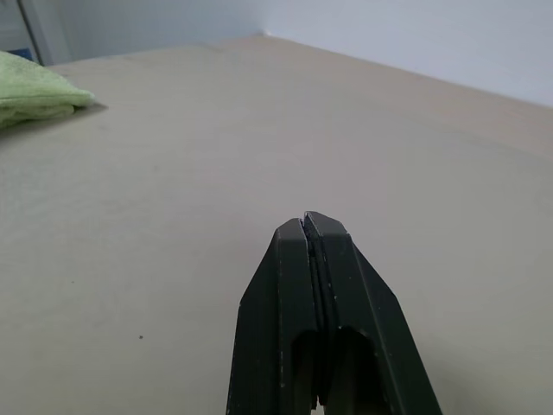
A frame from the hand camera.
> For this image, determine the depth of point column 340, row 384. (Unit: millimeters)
62
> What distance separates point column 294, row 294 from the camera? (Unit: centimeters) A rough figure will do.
6
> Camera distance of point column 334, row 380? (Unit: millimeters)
63
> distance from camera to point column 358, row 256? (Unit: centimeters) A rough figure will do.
7
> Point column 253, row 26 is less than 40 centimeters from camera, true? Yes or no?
no
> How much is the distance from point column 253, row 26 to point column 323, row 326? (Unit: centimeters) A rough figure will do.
95
